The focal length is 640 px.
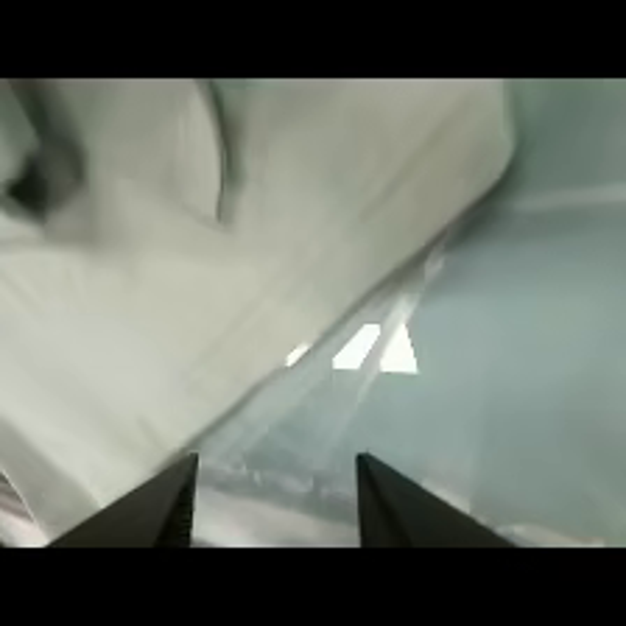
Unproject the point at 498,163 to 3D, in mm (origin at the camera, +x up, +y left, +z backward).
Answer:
(44, -54, -152)

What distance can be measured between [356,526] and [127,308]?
138 millimetres

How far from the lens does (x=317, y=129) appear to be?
174 millimetres

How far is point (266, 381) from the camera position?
0.829 feet

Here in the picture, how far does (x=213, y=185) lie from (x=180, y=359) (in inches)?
3.71

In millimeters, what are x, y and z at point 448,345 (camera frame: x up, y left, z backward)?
(1, -53, -193)

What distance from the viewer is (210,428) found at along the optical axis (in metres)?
0.299

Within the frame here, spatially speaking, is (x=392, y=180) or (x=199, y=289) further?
(x=199, y=289)

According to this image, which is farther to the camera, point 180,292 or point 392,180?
point 180,292

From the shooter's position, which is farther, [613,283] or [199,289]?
[199,289]

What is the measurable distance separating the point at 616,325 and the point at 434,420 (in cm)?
7.0

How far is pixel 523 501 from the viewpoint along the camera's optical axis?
21.5cm

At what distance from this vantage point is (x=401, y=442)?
231 millimetres

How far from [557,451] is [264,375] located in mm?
109

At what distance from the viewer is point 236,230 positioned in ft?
0.698

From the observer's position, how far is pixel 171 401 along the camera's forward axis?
0.303 metres

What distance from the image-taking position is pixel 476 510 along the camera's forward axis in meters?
0.231

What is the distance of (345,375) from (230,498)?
13.3 cm

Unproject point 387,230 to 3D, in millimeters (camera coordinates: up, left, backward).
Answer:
(33, -32, -181)

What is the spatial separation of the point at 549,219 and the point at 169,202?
0.124 meters

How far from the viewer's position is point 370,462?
187 mm
